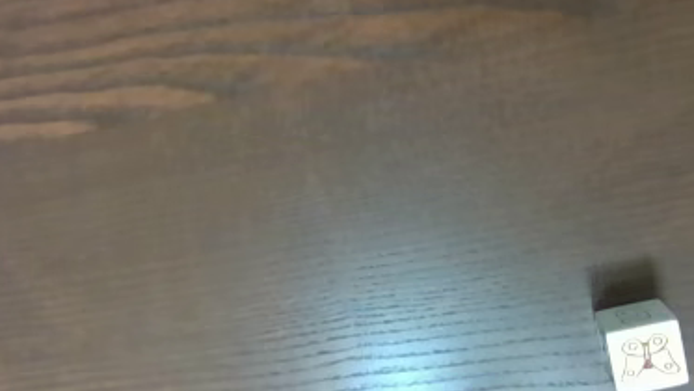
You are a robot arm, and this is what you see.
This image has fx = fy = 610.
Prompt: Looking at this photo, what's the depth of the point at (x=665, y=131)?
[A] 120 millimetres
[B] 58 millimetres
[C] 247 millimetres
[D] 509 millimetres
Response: C

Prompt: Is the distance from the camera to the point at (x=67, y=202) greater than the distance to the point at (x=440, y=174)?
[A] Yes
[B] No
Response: A

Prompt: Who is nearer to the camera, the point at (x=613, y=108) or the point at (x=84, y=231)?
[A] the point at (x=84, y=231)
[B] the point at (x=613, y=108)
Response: B

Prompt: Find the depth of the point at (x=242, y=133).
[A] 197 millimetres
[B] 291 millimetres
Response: B

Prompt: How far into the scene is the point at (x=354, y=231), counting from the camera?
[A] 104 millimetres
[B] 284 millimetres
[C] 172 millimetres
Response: B

